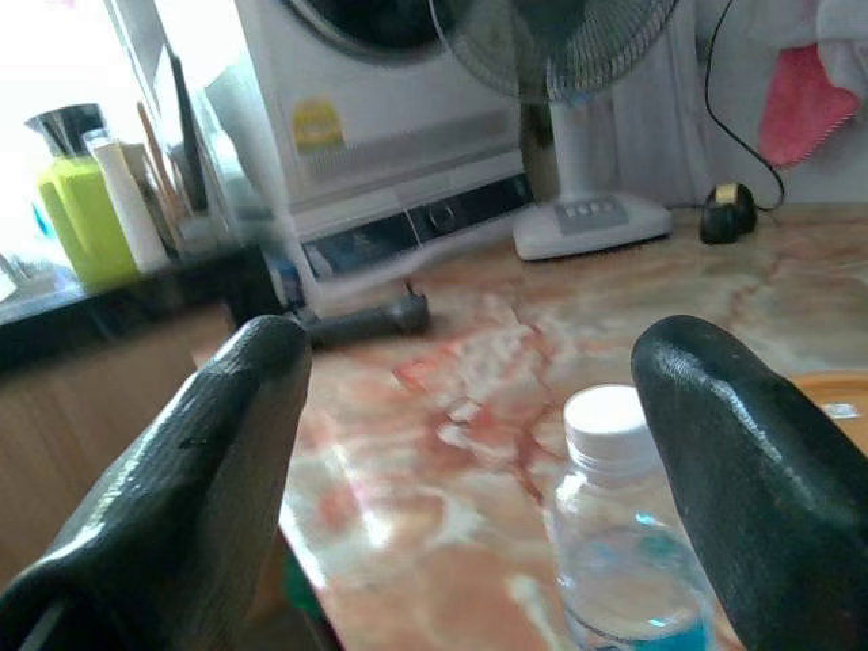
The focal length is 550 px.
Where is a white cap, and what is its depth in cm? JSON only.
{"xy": [610, 441], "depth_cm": 16.6}
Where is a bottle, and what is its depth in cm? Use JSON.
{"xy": [631, 577], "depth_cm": 17.5}
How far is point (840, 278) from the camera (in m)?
0.532
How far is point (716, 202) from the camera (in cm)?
73.1
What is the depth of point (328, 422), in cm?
50.0
